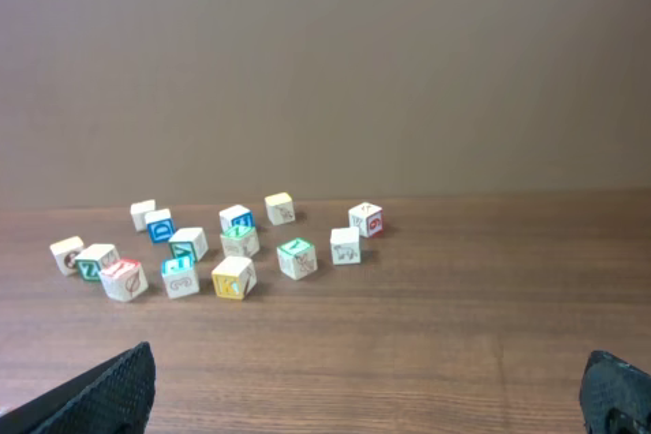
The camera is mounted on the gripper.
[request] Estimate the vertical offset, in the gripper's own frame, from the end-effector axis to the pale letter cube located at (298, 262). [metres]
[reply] down: 0.173 m
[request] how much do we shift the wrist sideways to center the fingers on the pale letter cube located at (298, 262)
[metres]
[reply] left: 0.076 m
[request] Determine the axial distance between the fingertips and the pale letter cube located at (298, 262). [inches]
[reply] 12.9 in
